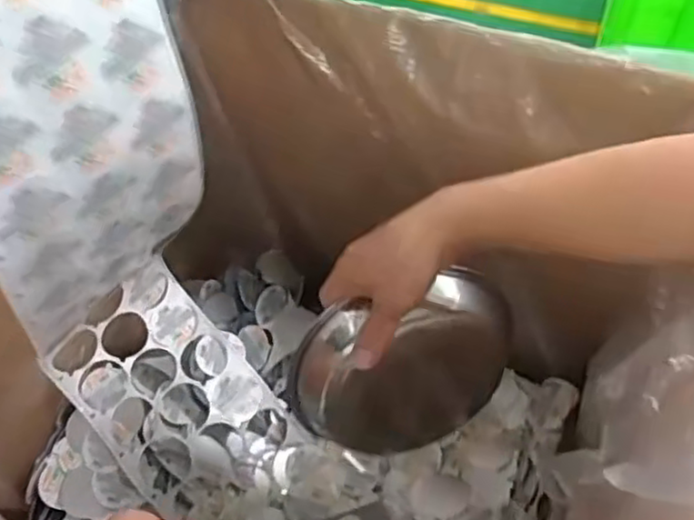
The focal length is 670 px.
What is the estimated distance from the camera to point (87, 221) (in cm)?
45.0

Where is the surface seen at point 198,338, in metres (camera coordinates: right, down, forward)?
(-0.172, 0.091, 0.761)

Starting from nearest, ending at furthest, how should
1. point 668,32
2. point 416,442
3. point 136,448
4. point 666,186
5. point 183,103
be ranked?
point 666,186
point 183,103
point 416,442
point 136,448
point 668,32

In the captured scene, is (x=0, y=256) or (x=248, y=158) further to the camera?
(x=248, y=158)

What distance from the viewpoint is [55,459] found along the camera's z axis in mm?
716

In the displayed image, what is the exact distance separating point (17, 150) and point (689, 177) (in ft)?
1.241

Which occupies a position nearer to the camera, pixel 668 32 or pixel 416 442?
pixel 416 442

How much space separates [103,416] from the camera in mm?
737

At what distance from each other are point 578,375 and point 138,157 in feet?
1.849

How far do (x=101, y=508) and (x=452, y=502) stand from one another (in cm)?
38.6

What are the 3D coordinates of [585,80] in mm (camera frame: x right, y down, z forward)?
(190, -144, 549)

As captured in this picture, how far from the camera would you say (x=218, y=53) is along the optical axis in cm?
69.2

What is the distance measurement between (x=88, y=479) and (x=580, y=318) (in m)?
0.563

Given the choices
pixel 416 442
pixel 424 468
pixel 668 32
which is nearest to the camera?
pixel 416 442

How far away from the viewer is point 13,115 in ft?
1.150

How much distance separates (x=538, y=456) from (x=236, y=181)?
46.1cm

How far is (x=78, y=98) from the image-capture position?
38.4 cm

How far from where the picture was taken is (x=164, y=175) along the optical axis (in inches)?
19.12

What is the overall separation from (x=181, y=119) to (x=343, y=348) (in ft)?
0.721

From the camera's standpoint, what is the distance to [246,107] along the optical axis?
28.99 inches

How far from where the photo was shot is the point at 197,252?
2.768ft

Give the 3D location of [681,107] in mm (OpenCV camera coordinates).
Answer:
(258, -118, 536)
